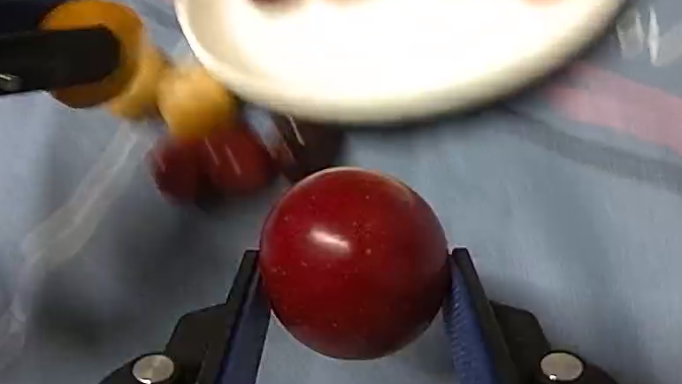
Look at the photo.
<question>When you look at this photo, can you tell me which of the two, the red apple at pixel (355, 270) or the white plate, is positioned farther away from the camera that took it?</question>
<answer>the white plate</answer>
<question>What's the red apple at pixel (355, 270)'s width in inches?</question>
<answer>1.5 inches</answer>
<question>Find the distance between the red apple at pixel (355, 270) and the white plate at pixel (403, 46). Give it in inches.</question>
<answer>7.0 inches</answer>
